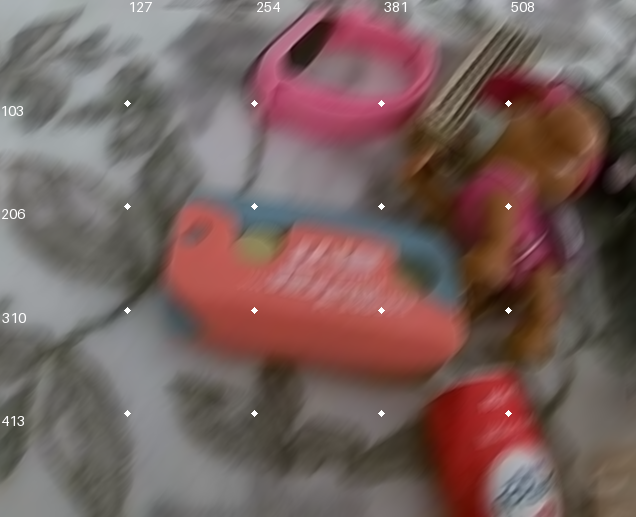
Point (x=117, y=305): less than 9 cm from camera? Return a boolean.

false

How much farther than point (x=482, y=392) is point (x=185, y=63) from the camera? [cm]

6.8 cm

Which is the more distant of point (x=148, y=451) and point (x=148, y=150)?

point (x=148, y=150)

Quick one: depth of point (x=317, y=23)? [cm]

19.5 cm

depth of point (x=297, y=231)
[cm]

14.3 cm

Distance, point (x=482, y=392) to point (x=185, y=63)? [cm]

14.4 cm

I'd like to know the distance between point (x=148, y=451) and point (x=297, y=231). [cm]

6.2 cm

